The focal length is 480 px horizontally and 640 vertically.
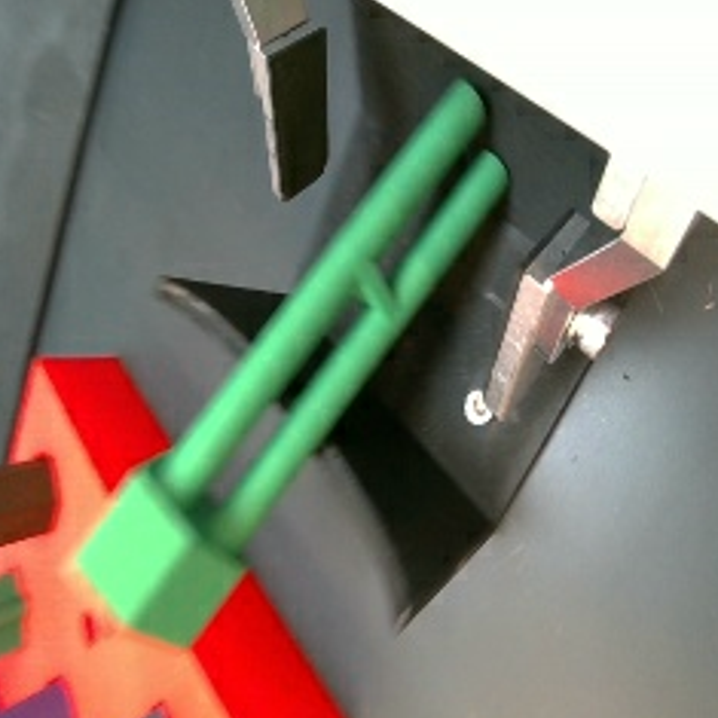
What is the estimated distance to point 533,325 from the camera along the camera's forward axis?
4.43 inches

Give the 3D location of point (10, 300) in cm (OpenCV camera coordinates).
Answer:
(-26.3, -3.3, 35.8)

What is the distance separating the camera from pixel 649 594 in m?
0.154

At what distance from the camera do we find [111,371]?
0.304m

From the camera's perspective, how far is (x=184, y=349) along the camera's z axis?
0.280 m

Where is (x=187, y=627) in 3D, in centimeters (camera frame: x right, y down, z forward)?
(-4.9, 5.8, 13.7)

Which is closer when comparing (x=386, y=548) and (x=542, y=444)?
(x=386, y=548)

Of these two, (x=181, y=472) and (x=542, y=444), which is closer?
(x=181, y=472)

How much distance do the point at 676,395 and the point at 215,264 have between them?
0.219 m

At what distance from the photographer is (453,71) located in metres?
0.154

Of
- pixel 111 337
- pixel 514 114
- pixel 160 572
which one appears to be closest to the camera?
pixel 160 572

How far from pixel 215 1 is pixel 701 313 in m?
0.259

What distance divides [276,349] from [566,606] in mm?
123

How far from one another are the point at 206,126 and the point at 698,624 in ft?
0.911

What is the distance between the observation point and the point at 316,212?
0.744 ft

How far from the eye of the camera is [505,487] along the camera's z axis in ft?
0.562

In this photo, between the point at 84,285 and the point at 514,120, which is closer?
the point at 514,120

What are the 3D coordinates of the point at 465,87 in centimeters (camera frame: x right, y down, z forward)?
(3.3, -6.3, 14.6)

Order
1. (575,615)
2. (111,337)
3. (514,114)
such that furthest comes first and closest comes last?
1. (111,337)
2. (575,615)
3. (514,114)

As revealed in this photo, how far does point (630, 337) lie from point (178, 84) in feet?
0.854

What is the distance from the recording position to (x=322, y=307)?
0.136 meters

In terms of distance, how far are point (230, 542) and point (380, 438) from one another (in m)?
0.060

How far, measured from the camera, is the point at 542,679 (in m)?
0.172
